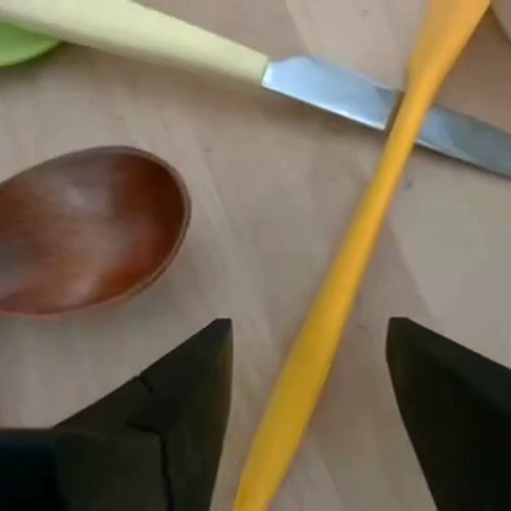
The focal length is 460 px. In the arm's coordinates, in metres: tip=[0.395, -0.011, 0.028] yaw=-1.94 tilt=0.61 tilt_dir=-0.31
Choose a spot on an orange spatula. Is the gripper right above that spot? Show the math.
Orange spatula: pixel (355, 243)
Spot straight below the gripper: (305, 346)
Offset right in the picture: about 0.014 m
Offset up in the picture: about 0.029 m
Picture right, in the arm's axes = (cos(yaw), sin(yaw)) = (cos(-1.94), sin(-1.94)) = (-0.361, -0.933)
Picture up, in the arm's axes = (-sin(yaw), cos(yaw)) = (0.933, -0.361)
Move = offset right * picture right + offset up * picture up = 0.014 * (-0.361, -0.933) + 0.029 * (0.933, -0.361) = (0.022, -0.024) m
Target = tip + move = (0.395, -0.011) + (0.022, -0.024) = (0.417, -0.035) m
Length of the move = sqrt(0.022^2 + (-0.024)^2) = 0.033 m
Lined up (within 0.02 m)? 0.033 >= 0.02, so no
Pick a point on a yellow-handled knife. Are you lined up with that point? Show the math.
Yellow-handled knife: pixel (233, 57)
Spot straight below the gripper: (305, 346)
Offset right in the picture: about -0.021 m
Offset up in the picture: about 0.087 m
Picture right, in the arm's axes = (cos(yaw), sin(yaw)) = (cos(-1.94), sin(-1.94)) = (-0.361, -0.933)
Picture up, in the arm's axes = (-sin(yaw), cos(yaw)) = (0.933, -0.361)
Move = offset right * picture right + offset up * picture up = -0.021 * (-0.361, -0.933) + 0.087 * (0.933, -0.361) = (0.089, -0.012) m
Target = tip + move = (0.395, -0.011) + (0.089, -0.012) = (0.484, -0.023) m
Length of the move = sqrt(0.089^2 + (-0.012)^2) = 0.090 m
Lined up (within 0.02 m)? 0.090 >= 0.02, so no
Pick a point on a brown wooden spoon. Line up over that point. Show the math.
Brown wooden spoon: pixel (58, 233)
Spot straight below the gripper: (305, 346)
Offset right in the picture: about -0.064 m
Offset up in the picture: about 0.027 m
Picture right, in the arm's axes = (cos(yaw), sin(yaw)) = (cos(-1.94), sin(-1.94)) = (-0.361, -0.933)
Picture up, in the arm's axes = (-sin(yaw), cos(yaw)) = (0.933, -0.361)
Move = offset right * picture right + offset up * picture up = -0.064 * (-0.361, -0.933) + 0.027 * (0.933, -0.361) = (0.048, 0.050) m
Target = tip + move = (0.395, -0.011) + (0.048, 0.050) = (0.443, 0.039) m
Length of the move = sqrt(0.048^2 + 0.050^2) = 0.069 m
Lined up to begin with (within 0.02 m)? 0.069 >= 0.02, so no
